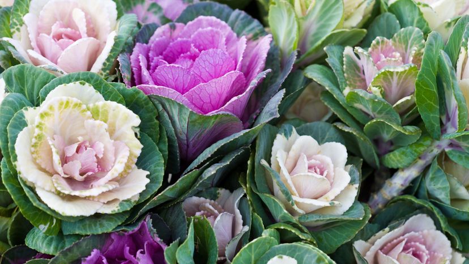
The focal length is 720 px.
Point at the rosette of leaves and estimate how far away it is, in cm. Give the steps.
Pixel: (375, 88)
Edges: (368, 163), (382, 15)
Apparent size = sqrt((382 - 368)**2 + (163 - 15)**2) = 149 px
True size ~ 12.7 cm
Depth = focal length * true size / apparent size = 720 * 12.7 / 149 = 61.4 cm
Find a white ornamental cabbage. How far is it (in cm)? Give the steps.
Pixel: (80, 152)
Edges: (44, 101), (119, 207)
Apparent size = sqrt((119 - 44)**2 + (207 - 101)**2) = 130 px
True size ~ 9.6 cm
Depth = focal length * true size / apparent size = 720 * 9.6 / 130 = 53.2 cm
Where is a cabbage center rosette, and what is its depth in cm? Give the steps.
Pixel: (200, 77)
Edges: (161, 26), (241, 130)
Apparent size = sqrt((241 - 161)**2 + (130 - 26)**2) = 131 px
True size ~ 10.5 cm
Depth = focal length * true size / apparent size = 720 * 10.5 / 131 = 57.7 cm
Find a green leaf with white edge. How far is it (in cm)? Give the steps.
Pixel: (430, 86)
Edges: (429, 132), (431, 33)
Apparent size = sqrt((431 - 429)**2 + (132 - 33)**2) = 99 px
True size ~ 7.9 cm
Depth = focal length * true size / apparent size = 720 * 7.9 / 99 = 57.5 cm
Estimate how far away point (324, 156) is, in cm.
58.1
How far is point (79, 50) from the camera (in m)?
0.578
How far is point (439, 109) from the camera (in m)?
0.581
